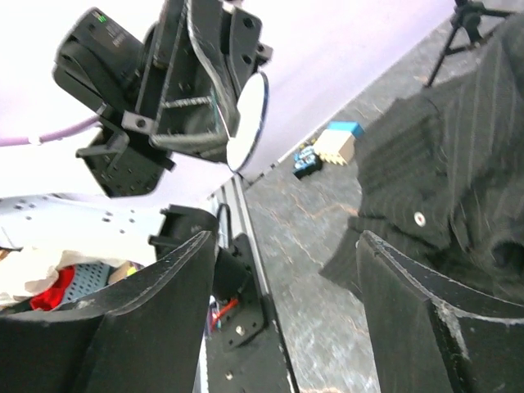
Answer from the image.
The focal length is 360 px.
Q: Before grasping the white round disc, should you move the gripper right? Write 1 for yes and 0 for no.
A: 0
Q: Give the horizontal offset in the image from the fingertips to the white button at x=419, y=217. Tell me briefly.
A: Something like 119 mm right.
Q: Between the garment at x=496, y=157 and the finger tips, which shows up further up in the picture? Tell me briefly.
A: The garment at x=496, y=157 is further up in the picture.
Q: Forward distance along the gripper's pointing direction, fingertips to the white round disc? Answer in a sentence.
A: The white round disc is 42 mm ahead.
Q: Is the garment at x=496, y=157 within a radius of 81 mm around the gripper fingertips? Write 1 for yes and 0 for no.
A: 0
